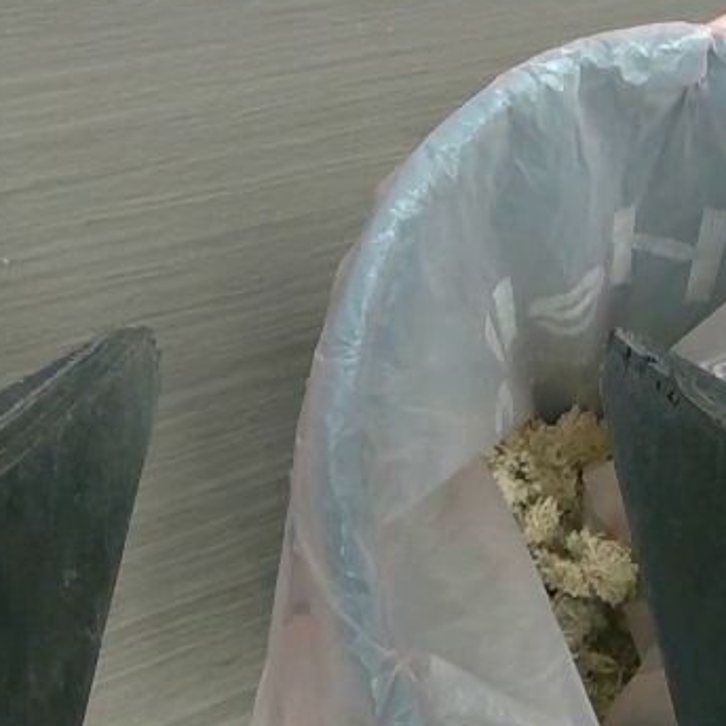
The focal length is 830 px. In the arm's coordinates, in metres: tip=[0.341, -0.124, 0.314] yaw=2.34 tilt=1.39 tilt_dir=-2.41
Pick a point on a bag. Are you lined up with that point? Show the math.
Bag: pixel (644, 169)
Where the gripper would land, going straight down: (362, 376)
Error right in the picture: about 0.095 m
Error up in the picture: about 0.088 m
Picture right, in the arm's axes = (cos(yaw), sin(yaw)) = (cos(2.34), sin(2.34)) = (-0.696, 0.718)
Picture up, in the arm's axes = (-sin(yaw), cos(yaw)) = (-0.718, -0.696)
Move = error right * picture right + error up * picture up = 0.095 * (-0.696, 0.718) + 0.088 * (-0.718, -0.696) = (-0.129, 0.007) m
Goal = tip + move = (0.341, -0.124) + (-0.129, 0.007) = (0.212, -0.117) m
Distance to move = sqrt((-0.129)^2 + 0.007^2) = 0.129 m
Lined up (within 0.02 m)? 0.129 >= 0.02, so no
